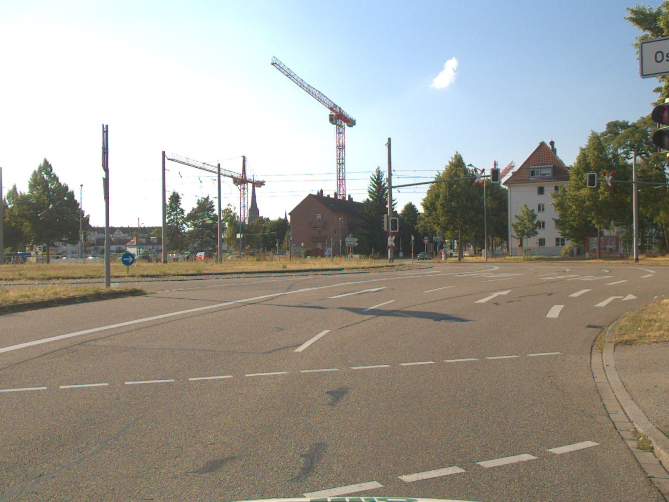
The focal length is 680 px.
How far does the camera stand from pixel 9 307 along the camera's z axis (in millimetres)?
15625

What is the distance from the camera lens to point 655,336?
36.0ft

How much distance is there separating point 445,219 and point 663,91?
61.1 m

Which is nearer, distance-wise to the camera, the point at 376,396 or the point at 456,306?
the point at 376,396

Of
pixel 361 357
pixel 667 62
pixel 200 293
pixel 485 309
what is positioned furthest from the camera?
pixel 200 293

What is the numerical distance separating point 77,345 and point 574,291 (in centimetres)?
1591

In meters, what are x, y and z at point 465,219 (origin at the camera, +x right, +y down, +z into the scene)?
(14.87, -3.38, 76.81)

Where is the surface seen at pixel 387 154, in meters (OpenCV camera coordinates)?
(3.84, -6.64, 48.54)

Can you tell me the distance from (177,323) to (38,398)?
7.03 m

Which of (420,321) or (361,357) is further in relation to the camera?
(420,321)

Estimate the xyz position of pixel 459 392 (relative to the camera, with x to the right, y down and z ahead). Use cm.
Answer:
(134, 145, 727)

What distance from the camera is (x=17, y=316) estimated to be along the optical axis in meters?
14.9

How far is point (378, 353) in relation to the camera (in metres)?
9.85

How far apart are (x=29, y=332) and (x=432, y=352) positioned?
286 inches

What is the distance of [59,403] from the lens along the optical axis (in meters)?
6.64

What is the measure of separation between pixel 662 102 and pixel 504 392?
12778mm

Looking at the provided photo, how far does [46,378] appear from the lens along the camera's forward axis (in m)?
7.97

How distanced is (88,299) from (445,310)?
985 cm

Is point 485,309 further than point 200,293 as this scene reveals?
No

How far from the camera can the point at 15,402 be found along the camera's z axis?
6620mm

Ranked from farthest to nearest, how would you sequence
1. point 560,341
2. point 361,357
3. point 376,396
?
point 560,341
point 361,357
point 376,396

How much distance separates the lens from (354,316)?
1505 cm

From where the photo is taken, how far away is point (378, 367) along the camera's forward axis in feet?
28.7
